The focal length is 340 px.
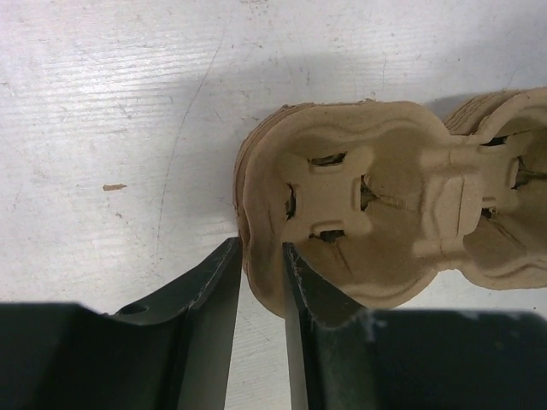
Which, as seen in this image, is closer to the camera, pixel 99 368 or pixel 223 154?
pixel 99 368

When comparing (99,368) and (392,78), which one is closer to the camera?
(99,368)

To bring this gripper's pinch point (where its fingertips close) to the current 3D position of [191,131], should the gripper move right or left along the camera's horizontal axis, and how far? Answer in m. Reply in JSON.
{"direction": "left", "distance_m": 0.041}

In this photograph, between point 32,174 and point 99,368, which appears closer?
point 99,368

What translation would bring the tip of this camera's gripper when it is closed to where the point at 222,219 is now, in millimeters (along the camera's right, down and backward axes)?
(-26, -11, -61)

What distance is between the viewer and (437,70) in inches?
8.41

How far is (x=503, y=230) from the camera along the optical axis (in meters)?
0.206

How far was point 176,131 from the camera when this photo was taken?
0.189 metres

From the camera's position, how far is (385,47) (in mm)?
202

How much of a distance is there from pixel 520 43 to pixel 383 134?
0.154 meters

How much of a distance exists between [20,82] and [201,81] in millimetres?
89

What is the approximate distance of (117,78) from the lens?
0.575ft

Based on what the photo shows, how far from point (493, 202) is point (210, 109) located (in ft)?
0.616

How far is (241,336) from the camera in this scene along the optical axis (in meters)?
0.239

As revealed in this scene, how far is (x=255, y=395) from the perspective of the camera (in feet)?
0.846

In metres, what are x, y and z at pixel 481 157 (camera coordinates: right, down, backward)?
(0.130, -0.032, -0.207)

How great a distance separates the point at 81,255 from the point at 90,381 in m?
0.186

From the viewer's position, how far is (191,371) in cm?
6.5

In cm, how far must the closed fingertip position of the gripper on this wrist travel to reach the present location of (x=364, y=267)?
6.5

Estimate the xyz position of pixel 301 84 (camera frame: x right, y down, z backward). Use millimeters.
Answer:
(17, -73, -197)

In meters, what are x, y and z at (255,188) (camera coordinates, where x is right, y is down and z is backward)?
(-0.007, -0.009, -0.142)

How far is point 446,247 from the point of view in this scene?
0.580 feet

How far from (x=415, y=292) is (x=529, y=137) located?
12.8 centimetres

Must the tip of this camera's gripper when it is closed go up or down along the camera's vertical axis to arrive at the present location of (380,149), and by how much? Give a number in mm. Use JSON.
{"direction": "up", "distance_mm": 49}

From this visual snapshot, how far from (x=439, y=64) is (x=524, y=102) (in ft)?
0.239
